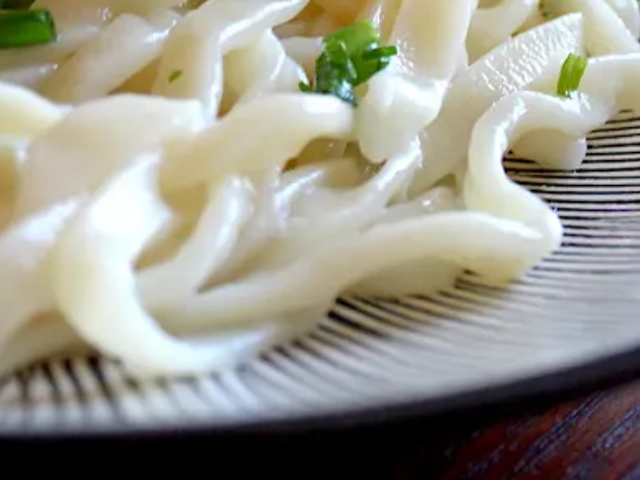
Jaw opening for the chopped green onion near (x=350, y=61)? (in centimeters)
1 cm
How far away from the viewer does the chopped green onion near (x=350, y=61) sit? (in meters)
0.34 m
